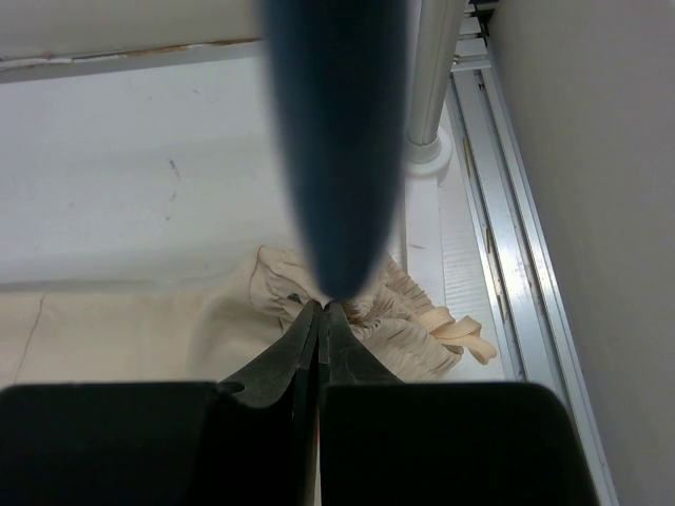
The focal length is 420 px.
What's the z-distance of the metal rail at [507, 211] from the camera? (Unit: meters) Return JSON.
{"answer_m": 0.382}
